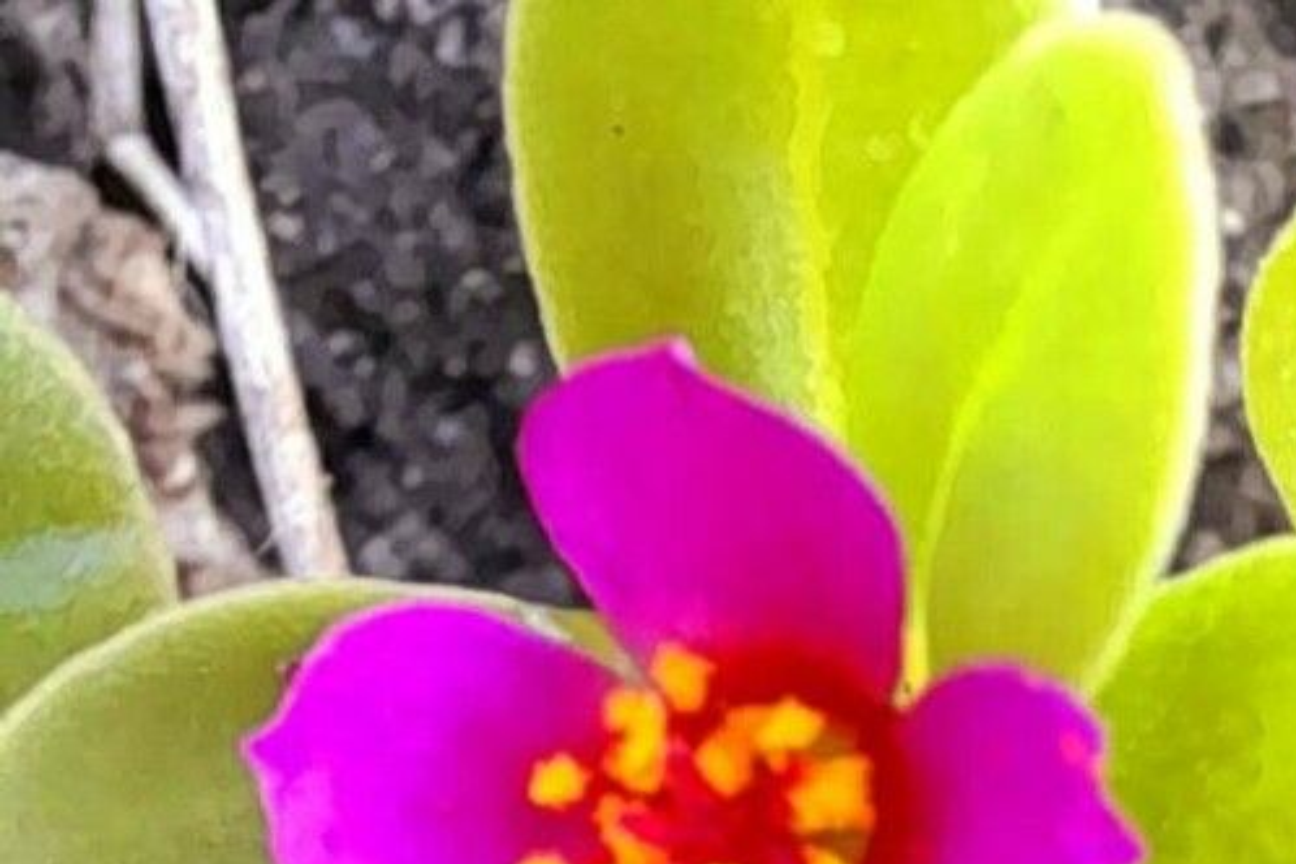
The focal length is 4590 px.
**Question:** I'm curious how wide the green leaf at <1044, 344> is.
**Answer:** My estimate is 0.6 cm.

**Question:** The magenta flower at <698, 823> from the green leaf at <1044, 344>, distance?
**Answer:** Just about 1.0 cm.

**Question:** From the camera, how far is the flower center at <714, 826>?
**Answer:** The camera is 8.0 cm from the flower center at <714, 826>.

